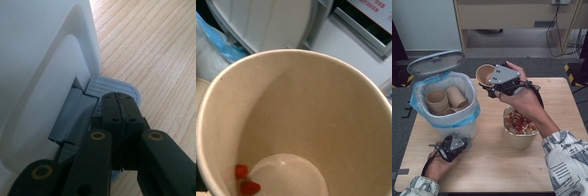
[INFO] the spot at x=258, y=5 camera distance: 212 millimetres
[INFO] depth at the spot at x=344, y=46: 1517 millimetres
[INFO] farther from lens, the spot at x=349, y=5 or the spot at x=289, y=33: the spot at x=349, y=5
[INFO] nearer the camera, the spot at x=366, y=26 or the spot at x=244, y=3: the spot at x=244, y=3
